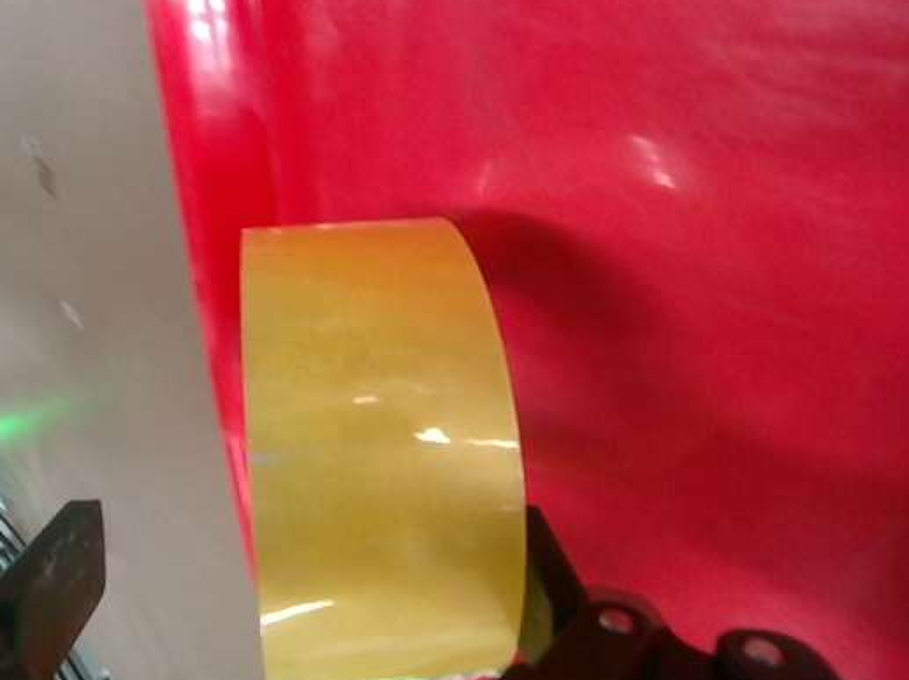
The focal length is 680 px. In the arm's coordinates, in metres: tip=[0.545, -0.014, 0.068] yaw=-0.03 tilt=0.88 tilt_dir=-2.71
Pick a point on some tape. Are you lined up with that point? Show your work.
Tape: pixel (378, 448)
Spot straight below the gripper: (486, 398)
Error right in the picture: about 0.031 m, after correcting for the viewing angle (in raw pixels, the point is left of the landing spot)
Error up in the picture: about 0.045 m, after correcting for the viewing angle (in raw pixels, the point is below the landing spot)
Picture right, in the arm's axes = (cos(yaw), sin(yaw)) = (cos(-0.03), sin(-0.03)) = (1.000, -0.030)
Picture up, in the arm's axes = (-sin(yaw), cos(yaw)) = (0.030, 1.000)
Move = error right * picture right + error up * picture up = 0.031 * (1.000, -0.030) + 0.045 * (0.030, 1.000) = (0.032, 0.044) m
Target = tip + move = (0.545, -0.014) + (0.032, 0.044) = (0.577, 0.030) m
Distance to move = sqrt(0.032^2 + 0.044^2) = 0.054 m
Lined up (within 0.02 m)? 0.054 >= 0.02, so no
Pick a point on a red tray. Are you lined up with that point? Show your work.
Red tray: pixel (704, 201)
Spot straight below the gripper: (486, 398)
Error right in the picture: about 0.050 m
Error up in the picture: about 0.077 m
Picture right, in the arm's axes = (cos(yaw), sin(yaw)) = (cos(-0.03), sin(-0.03)) = (1.000, -0.030)
Picture up, in the arm's axes = (-sin(yaw), cos(yaw)) = (0.030, 1.000)
Move = error right * picture right + error up * picture up = 0.050 * (1.000, -0.030) + 0.077 * (0.030, 1.000) = (0.052, 0.075) m
Target = tip + move = (0.545, -0.014) + (0.052, 0.075) = (0.597, 0.061) m
Distance to move = sqrt(0.052^2 + 0.075^2) = 0.091 m
Lined up (within 0.02 m)? 0.091 >= 0.02, so no
